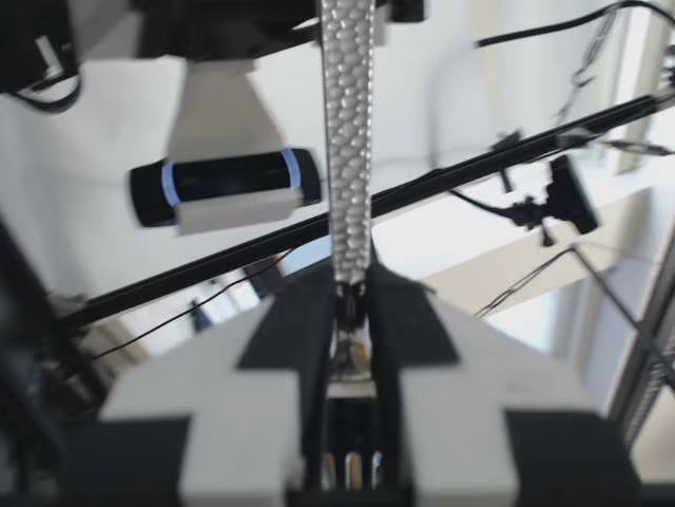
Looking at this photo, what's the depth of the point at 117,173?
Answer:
Roughly 83.9 centimetres.
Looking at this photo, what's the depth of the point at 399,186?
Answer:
Roughly 82.2 centimetres.
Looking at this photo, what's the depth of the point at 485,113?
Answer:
Roughly 87.5 centimetres.
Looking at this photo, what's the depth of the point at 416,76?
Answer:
Roughly 82.8 centimetres.
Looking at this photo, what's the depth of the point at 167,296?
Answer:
Roughly 75.6 centimetres.
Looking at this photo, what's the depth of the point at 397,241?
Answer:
Roughly 215.8 centimetres.
